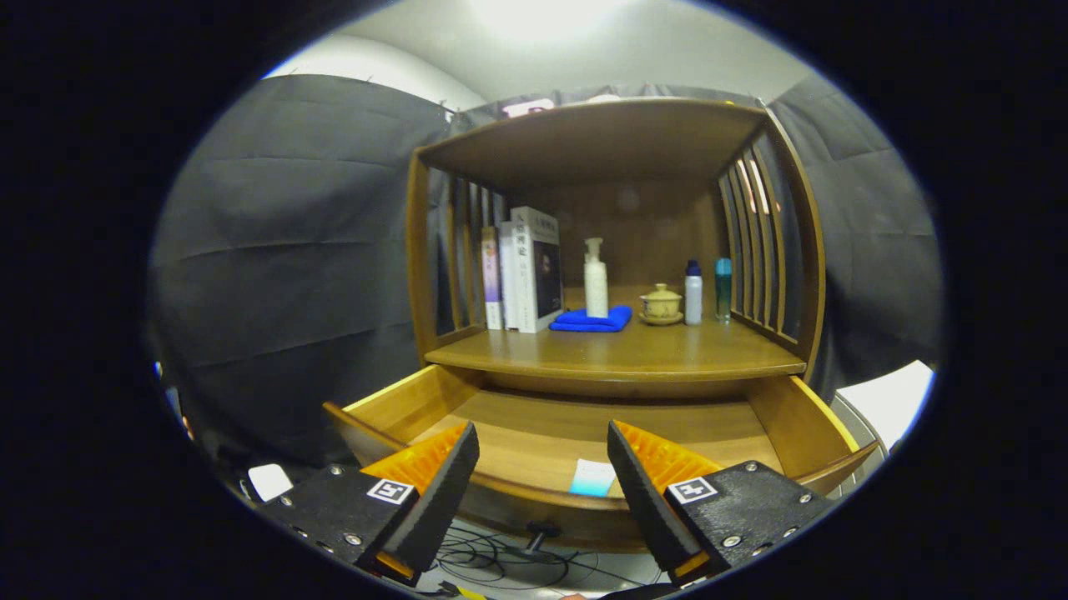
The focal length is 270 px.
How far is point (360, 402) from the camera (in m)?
0.25
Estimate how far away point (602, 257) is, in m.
0.60
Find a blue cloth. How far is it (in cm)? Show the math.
Position in the image: (572, 322)
Endpoints: (550, 325), (630, 317)
Size in pixels = sqrt((630 - 550)**2 + (325 - 317)**2) = 80 px
True size ~ 15.1 cm
Depth = focal length * true size / size in pixels = 270 * 15.1 / 80 = 51.0 cm
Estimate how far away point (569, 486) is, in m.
0.22
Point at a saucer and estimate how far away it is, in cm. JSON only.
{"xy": [651, 319], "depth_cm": 46.7}
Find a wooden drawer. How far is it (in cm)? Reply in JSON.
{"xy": [439, 397], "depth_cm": 36.6}
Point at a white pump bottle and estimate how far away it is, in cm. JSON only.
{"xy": [595, 273], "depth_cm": 50.7}
